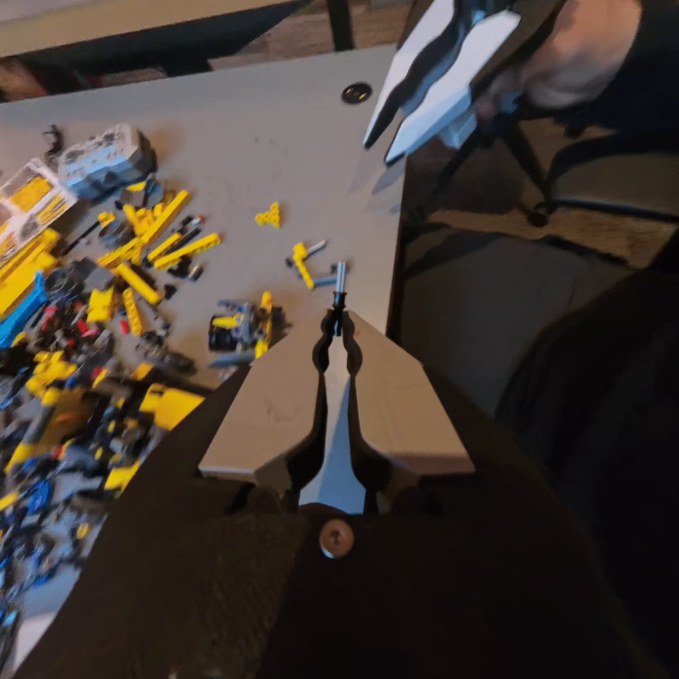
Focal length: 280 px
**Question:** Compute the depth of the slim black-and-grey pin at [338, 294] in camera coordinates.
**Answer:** Around 5.7 in

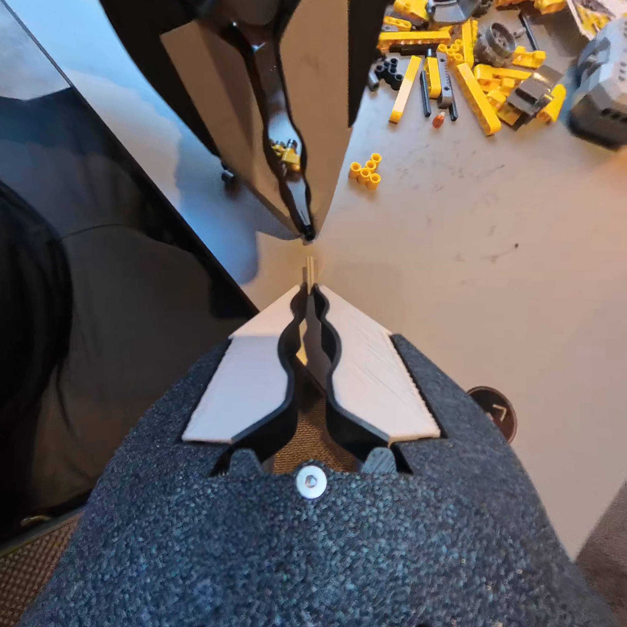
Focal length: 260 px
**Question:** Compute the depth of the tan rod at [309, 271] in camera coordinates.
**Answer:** Around 6.5 in

